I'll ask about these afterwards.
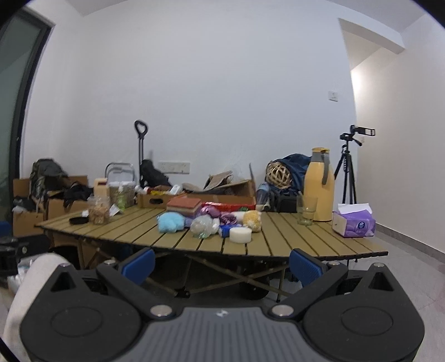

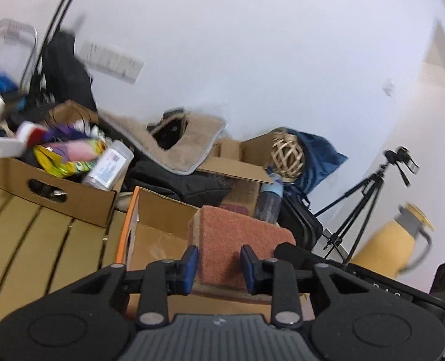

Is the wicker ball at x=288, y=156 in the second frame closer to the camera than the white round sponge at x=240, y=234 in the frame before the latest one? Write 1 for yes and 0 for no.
0
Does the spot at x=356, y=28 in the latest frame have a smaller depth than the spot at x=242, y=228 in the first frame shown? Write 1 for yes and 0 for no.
0
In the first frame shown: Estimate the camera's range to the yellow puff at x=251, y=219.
63.9cm.
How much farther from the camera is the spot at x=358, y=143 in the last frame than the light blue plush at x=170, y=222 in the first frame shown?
56.9cm.
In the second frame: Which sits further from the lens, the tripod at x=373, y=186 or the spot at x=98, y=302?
The tripod at x=373, y=186.
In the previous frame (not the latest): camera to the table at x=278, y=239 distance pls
58.0cm.
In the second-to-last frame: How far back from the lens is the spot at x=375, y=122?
215.3cm.
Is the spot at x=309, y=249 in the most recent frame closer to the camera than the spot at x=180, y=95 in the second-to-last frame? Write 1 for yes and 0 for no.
1
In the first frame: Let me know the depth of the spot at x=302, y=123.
146.0cm.
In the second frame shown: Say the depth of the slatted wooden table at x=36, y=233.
23.3cm.
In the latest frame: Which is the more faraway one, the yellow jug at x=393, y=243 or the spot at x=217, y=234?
The yellow jug at x=393, y=243.
